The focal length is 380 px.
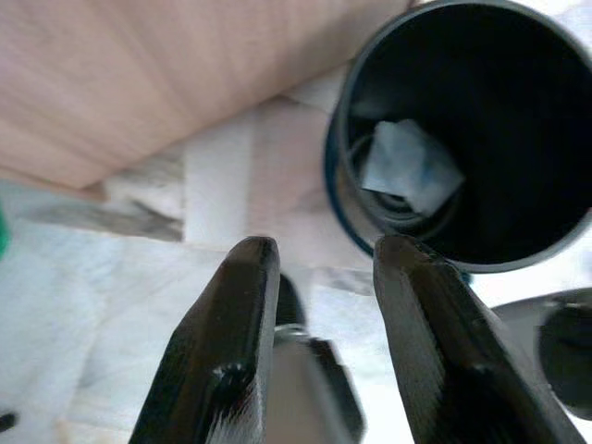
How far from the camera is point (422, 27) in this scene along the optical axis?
1.323 feet

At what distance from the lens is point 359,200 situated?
0.373 meters

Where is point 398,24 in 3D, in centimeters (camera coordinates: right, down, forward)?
(9.8, -19.8, 37.5)

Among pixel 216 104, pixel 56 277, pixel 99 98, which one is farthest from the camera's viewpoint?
pixel 56 277

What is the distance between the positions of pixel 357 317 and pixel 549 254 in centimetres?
33.3

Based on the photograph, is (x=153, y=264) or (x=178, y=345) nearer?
(x=178, y=345)

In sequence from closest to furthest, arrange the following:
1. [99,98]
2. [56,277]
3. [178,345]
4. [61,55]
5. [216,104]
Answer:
[178,345] < [61,55] < [99,98] < [216,104] < [56,277]

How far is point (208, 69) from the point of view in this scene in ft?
1.400

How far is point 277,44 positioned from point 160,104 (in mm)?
160

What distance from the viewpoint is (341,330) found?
634mm

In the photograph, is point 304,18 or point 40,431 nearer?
point 304,18

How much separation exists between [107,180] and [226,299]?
689 millimetres

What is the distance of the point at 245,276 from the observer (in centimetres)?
7.1

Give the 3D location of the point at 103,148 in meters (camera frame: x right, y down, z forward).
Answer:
(-0.261, -0.094, 0.485)

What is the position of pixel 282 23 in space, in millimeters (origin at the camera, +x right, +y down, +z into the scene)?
(-21, -218, 411)

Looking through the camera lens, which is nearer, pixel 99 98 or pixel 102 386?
pixel 99 98

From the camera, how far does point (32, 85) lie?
31.8 centimetres

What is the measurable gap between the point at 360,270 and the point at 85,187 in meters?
0.477

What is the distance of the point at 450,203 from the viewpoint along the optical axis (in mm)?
615

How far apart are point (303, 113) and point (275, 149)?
83mm

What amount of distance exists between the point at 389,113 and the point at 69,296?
0.635m

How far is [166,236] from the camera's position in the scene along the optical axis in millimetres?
655

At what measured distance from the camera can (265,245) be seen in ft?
0.289
